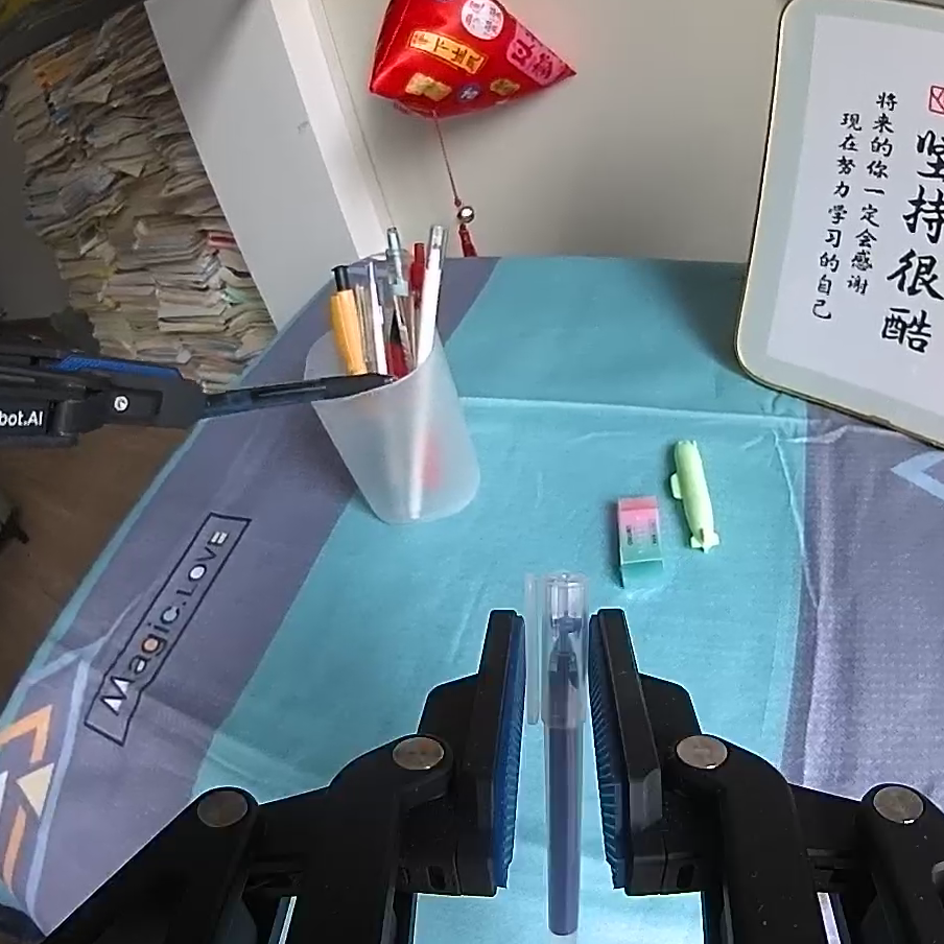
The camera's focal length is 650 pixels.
(1) For a two-finger grasp, how wide is the cup? In cm, please.
Solution: around 6.6 centimetres
(2) The blue gel pen or the red ornament at pixel <452, 53>: which one is farther away from the camera?
Solution: the red ornament
